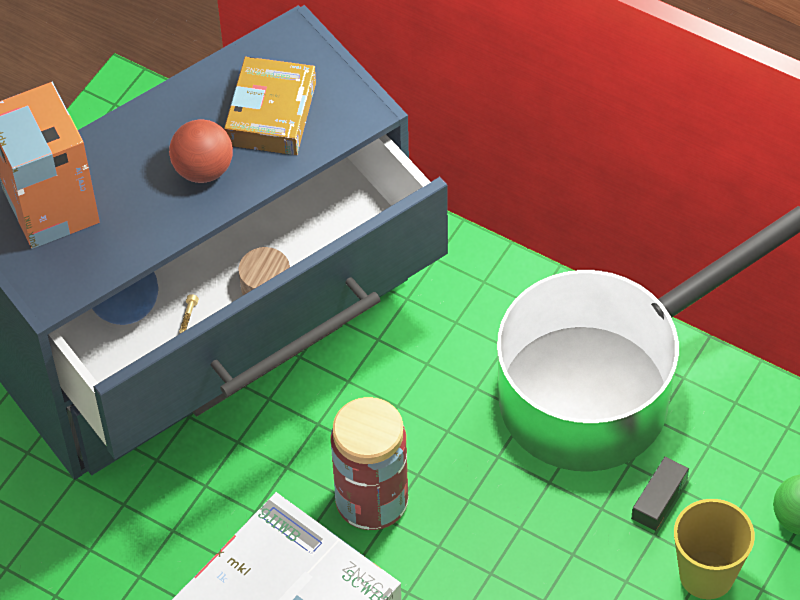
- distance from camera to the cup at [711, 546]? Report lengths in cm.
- I'd estimate 233 cm.
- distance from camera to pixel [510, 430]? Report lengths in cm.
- I'd estimate 241 cm.
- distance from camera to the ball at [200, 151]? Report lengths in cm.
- I'd estimate 222 cm.
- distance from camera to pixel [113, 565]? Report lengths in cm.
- I'd estimate 234 cm.
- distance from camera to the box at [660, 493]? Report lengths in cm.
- I'd estimate 235 cm.
